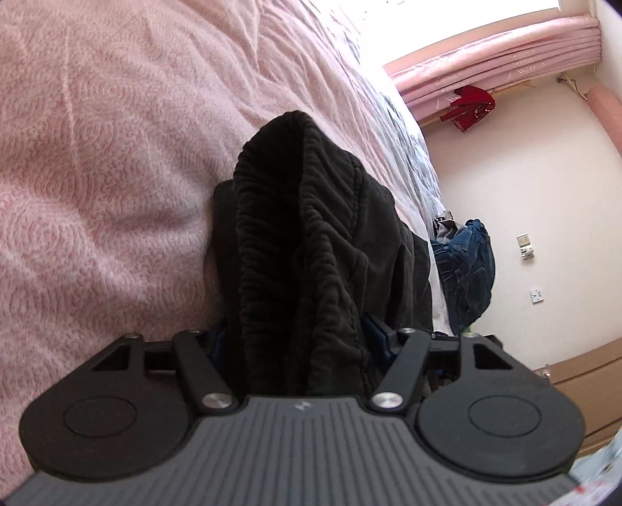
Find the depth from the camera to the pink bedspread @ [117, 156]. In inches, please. Roughly 4.1 in from the viewpoint.
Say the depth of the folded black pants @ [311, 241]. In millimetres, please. It's about 113 mm away.
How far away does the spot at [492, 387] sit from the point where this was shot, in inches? 2.2 in or so.
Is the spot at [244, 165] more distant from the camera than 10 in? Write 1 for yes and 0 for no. 0
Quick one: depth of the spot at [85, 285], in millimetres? About 81 mm from the camera.
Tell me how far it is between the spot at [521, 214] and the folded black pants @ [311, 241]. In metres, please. Just about 2.099 m.
